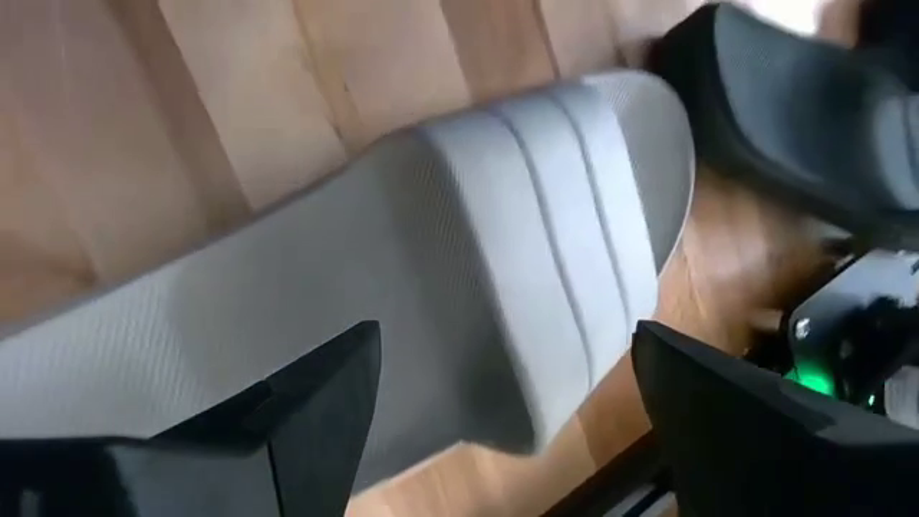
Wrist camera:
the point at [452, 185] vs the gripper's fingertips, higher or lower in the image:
higher
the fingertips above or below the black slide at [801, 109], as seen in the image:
below
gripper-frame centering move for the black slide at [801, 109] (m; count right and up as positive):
0.164, 0.045
